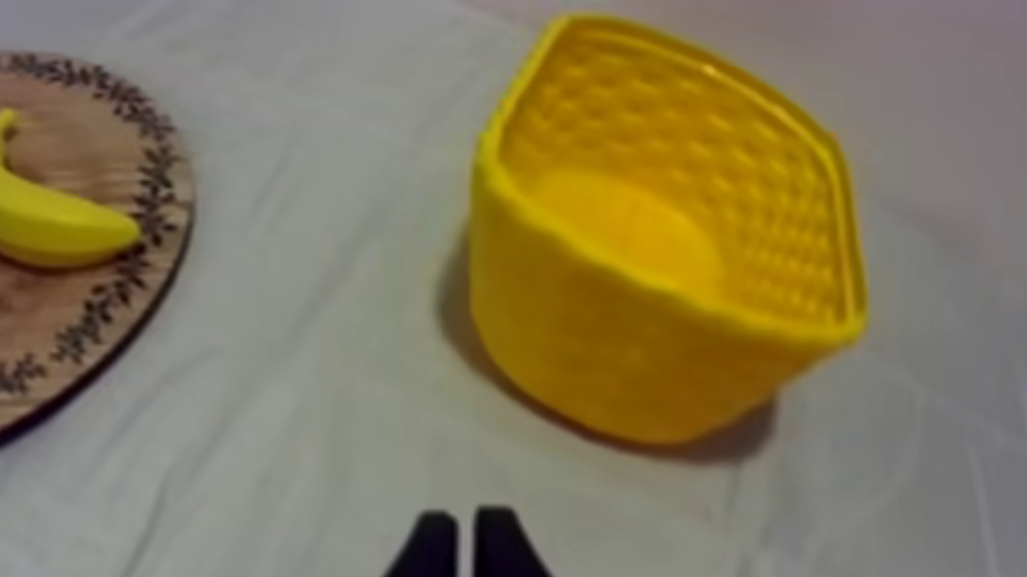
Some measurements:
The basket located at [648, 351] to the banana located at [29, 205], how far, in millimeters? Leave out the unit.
280

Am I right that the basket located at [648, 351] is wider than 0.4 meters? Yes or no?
no

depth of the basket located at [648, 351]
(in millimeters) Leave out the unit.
311

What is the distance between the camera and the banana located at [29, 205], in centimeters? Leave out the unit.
31.2

